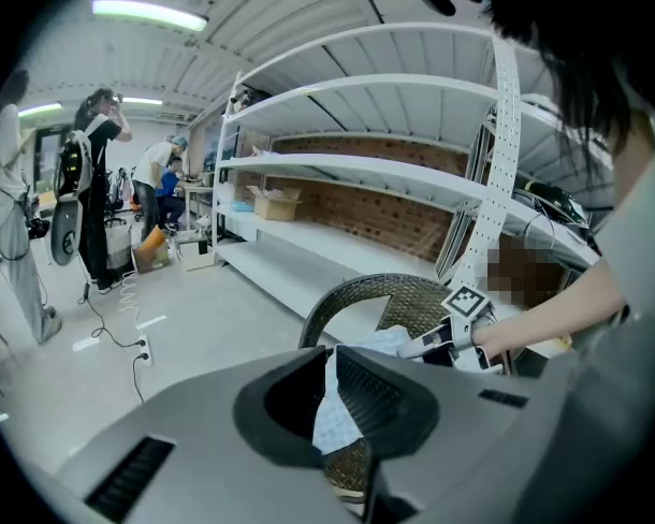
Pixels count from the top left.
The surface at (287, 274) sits 1.348 m from the camera.
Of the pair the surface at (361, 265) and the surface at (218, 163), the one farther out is the surface at (218, 163).
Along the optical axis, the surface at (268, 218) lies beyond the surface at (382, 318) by 0.593 m.
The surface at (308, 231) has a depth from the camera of 1.099 m.
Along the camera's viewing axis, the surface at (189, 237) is 1.540 m out.
